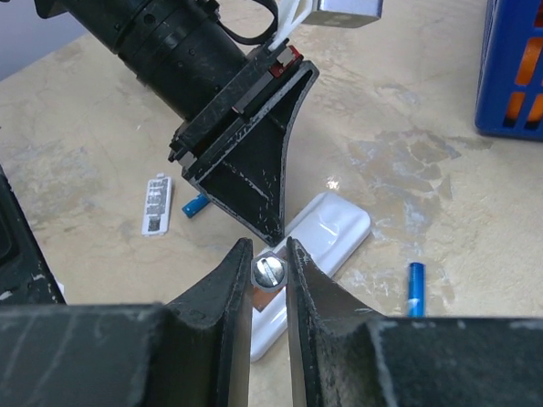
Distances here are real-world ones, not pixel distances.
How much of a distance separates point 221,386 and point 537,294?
0.235 m

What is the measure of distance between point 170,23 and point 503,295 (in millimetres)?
253

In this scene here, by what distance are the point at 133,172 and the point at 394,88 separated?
26.9 cm

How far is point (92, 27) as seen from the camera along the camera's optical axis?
0.632 feet

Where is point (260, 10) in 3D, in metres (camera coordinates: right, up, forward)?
(-0.015, 0.265, 0.489)

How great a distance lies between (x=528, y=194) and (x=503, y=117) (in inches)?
2.40

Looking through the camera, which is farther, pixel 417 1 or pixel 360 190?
pixel 417 1

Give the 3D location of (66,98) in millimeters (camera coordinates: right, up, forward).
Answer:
(-265, 136, 459)

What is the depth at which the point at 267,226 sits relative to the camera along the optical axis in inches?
9.58

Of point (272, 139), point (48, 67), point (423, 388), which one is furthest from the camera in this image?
point (48, 67)

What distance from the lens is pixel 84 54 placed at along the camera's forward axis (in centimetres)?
51.9

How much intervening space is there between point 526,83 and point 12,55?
0.666 meters

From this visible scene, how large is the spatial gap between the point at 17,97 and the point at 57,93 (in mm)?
65

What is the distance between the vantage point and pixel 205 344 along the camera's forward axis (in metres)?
0.045

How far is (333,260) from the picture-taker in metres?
0.237

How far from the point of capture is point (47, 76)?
50.3 cm

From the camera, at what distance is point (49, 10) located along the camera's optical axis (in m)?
0.204

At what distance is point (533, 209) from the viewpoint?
9.83 inches

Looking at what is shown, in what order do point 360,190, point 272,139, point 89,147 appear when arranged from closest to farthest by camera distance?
point 272,139 < point 360,190 < point 89,147

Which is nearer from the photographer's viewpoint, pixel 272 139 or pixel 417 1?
pixel 272 139

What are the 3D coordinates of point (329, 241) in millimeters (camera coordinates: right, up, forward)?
(39, -26, 242)

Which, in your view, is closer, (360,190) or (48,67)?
(360,190)

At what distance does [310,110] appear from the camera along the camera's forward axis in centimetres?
35.3
